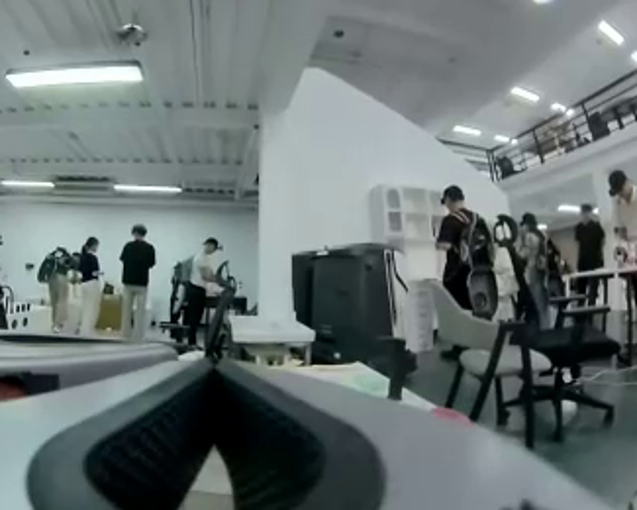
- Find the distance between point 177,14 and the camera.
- Close to 1.453 metres.
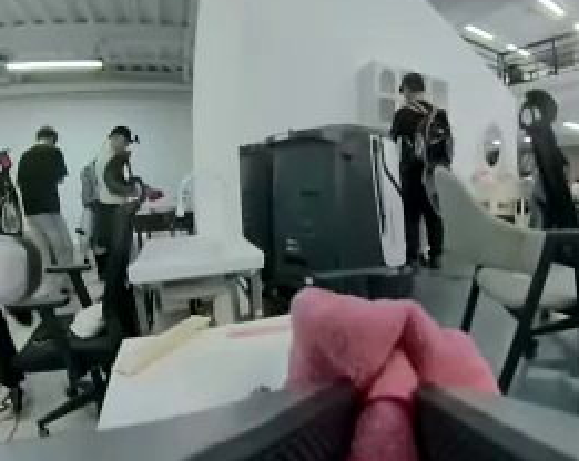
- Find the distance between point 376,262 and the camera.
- Close to 1.743 metres.
